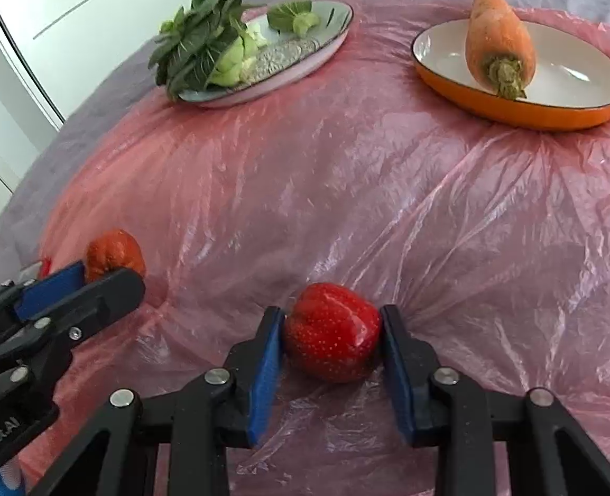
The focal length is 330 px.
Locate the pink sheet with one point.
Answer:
(446, 204)

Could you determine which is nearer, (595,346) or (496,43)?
(595,346)

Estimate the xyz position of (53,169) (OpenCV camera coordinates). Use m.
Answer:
(-0.322, -0.093, 0.314)

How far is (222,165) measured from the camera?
0.186 m

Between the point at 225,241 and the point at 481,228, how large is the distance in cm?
11.7

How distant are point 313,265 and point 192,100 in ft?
0.687

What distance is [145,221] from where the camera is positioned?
0.178 meters

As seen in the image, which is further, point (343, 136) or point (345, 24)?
point (345, 24)

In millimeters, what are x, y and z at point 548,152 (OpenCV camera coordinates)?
(123, -47, 126)

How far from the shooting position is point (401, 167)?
153 mm

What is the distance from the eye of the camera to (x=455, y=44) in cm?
19.8

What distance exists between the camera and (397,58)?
221 millimetres

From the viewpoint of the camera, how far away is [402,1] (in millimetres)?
249

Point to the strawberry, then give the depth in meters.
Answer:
[332,339], 0.101 meters

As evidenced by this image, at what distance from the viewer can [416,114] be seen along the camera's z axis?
6.93 inches

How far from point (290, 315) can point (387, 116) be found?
135mm

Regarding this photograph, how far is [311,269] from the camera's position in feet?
0.447

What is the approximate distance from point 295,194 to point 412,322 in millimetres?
85

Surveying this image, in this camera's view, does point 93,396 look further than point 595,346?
Yes
